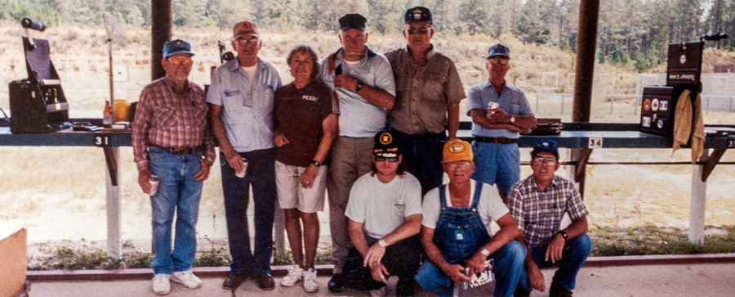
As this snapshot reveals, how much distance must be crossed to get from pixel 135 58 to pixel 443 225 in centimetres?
362

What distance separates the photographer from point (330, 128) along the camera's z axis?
3363mm

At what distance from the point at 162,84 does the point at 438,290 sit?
2.16m

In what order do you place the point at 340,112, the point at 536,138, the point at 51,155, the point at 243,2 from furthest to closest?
the point at 51,155 > the point at 243,2 > the point at 536,138 > the point at 340,112

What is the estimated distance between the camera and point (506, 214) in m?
3.11

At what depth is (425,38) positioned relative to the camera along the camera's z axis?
349cm

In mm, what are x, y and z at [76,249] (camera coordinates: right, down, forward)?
(-2541, 884, 4586)

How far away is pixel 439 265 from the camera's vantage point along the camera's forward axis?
3029 millimetres

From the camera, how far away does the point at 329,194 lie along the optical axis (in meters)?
3.54

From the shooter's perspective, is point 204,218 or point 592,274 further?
point 204,218

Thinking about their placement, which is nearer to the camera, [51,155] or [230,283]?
[230,283]

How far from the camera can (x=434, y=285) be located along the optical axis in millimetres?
3096

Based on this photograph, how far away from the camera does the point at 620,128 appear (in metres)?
4.87

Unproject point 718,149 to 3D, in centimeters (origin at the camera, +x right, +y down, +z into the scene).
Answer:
(290, 1, 435)

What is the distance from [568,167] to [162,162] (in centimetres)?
334

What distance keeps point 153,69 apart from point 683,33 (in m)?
5.31

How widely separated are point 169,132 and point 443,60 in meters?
1.85

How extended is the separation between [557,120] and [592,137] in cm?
31

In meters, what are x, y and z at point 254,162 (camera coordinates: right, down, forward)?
(-0.74, 0.09, 3.45)

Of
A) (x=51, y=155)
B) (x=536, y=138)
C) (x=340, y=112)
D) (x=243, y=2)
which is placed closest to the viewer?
(x=340, y=112)

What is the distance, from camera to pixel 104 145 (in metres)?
3.71

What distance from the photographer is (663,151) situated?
8.64m

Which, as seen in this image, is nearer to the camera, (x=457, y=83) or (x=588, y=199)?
(x=457, y=83)
